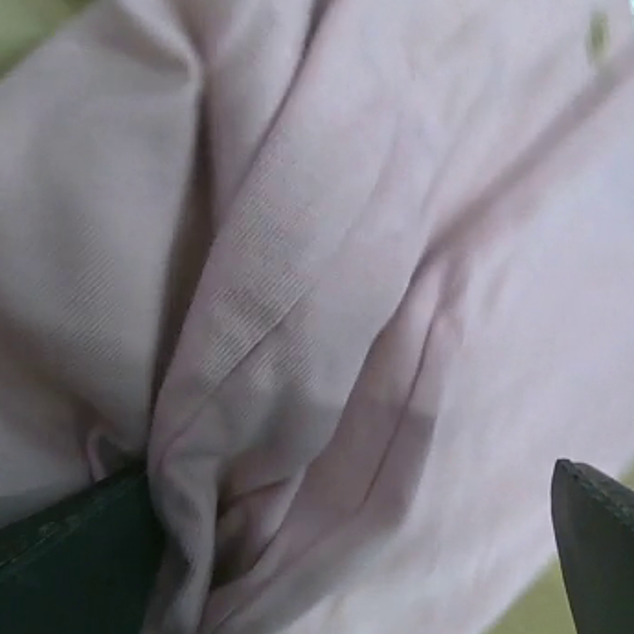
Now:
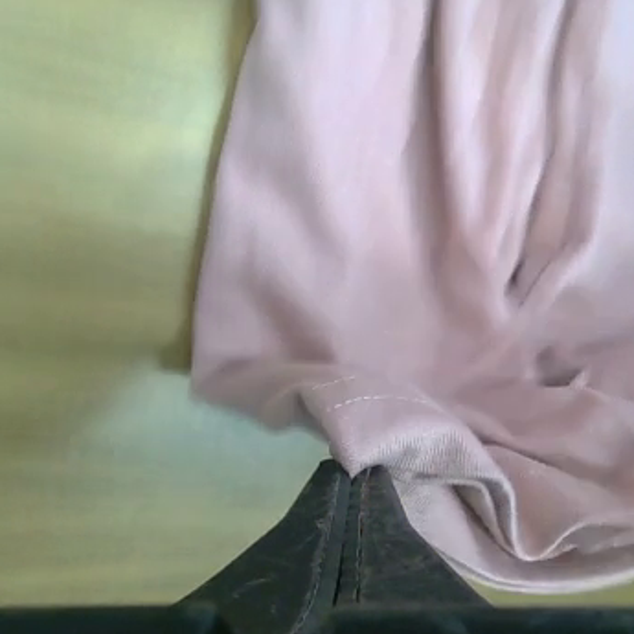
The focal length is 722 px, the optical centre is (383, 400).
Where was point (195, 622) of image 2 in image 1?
on the gripper
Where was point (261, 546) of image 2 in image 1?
on the gripper
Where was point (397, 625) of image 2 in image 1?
on the gripper
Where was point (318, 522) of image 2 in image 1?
on the gripper
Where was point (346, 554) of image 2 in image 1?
on the gripper
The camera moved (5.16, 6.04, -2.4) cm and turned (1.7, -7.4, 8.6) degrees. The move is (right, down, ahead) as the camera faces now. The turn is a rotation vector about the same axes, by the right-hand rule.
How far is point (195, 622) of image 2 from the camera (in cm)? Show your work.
Match in image 1: it moves with the camera, so can't triangulate
Depth ≈ 3.7 cm
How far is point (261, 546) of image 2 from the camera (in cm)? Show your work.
Match in image 1: it moves with the camera, so can't triangulate
Depth ≈ 9.9 cm
